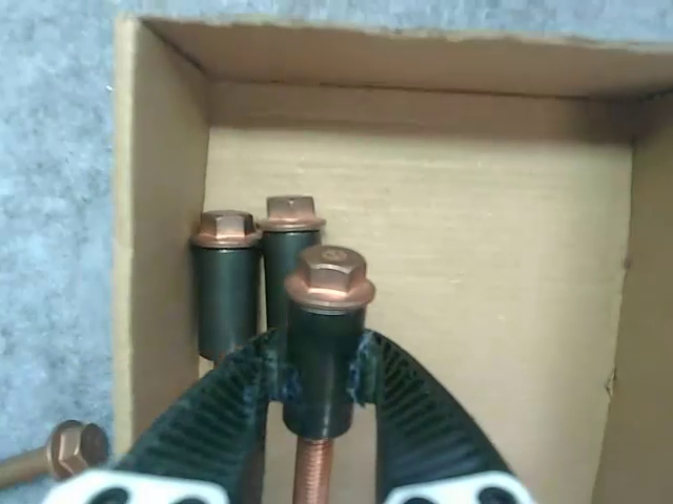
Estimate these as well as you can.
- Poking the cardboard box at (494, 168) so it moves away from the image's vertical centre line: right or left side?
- Left
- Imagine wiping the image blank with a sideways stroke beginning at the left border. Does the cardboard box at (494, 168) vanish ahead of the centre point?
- No
